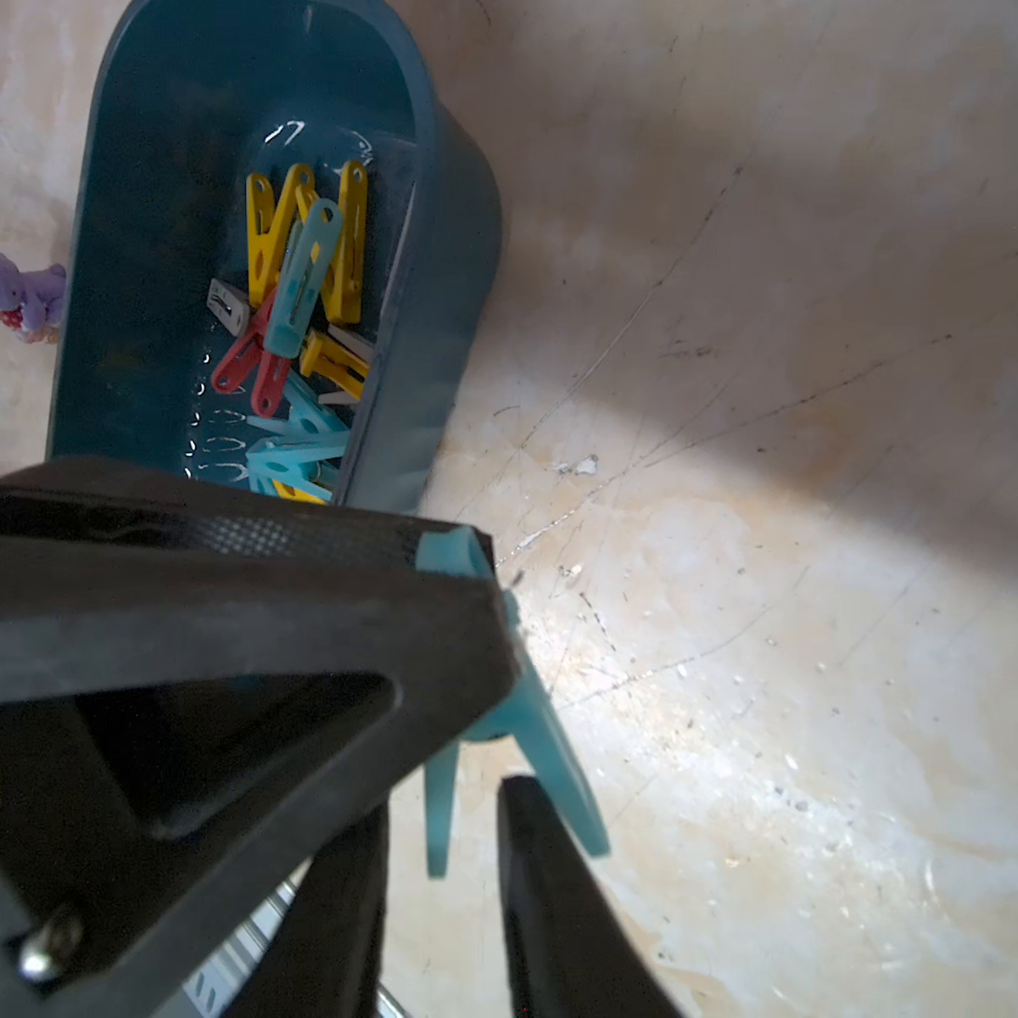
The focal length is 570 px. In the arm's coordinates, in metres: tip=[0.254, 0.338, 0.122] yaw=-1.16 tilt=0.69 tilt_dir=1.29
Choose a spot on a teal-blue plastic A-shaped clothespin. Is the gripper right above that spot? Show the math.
Teal-blue plastic A-shaped clothespin: pixel (553, 761)
Going straight down, the gripper lands at: (634, 656)
Error right in the picture ≈ 0.015 m (measured parallel to the ground, though from here the point appears left of the landing spot)
Error up in the picture ≈ 0.013 m (measured parallel to the ground, though from here the point appears below the landing spot)
Picture right, in the arm's axes = (cos(yaw), sin(yaw)) = (cos(-1.16), sin(-1.16)) = (0.399, -0.917)
Picture up, in the arm's axes = (-sin(yaw), cos(yaw)) = (0.917, 0.399)
Move = error right × picture right + error up × picture up = 0.015 × (0.399, -0.917) + 0.013 × (0.917, 0.399) = (0.018, -0.009) m
New position = tip + move = (0.254, 0.338) + (0.018, -0.009) = (0.272, 0.329) m
Length of the move = √(0.018² + (-0.009)²) = 0.02012 m
Lined up (within 0.02 m)? 0.02012 ≥ 0.02, so no
